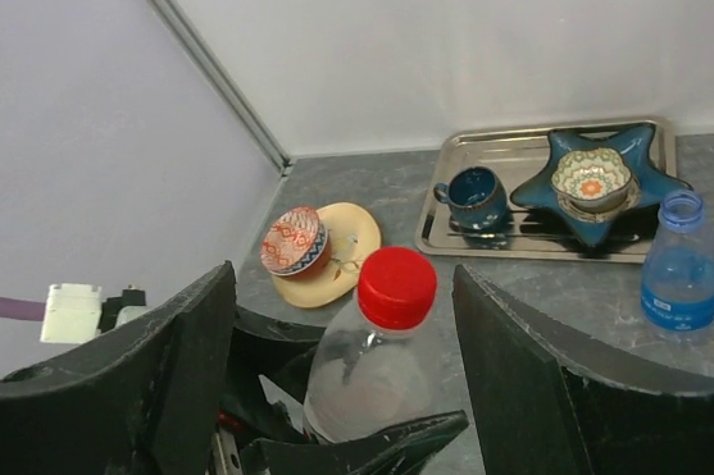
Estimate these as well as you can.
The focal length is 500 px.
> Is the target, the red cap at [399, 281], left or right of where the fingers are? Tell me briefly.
Going by the photo, right.
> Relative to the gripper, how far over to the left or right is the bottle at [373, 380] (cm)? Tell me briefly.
1.2cm right, roughly.
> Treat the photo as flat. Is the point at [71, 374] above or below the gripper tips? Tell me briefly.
The point at [71, 374] appears below the gripper tips in the photo.
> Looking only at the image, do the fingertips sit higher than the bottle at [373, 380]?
Yes.
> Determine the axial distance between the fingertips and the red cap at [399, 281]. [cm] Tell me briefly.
Looks like 2.2cm.
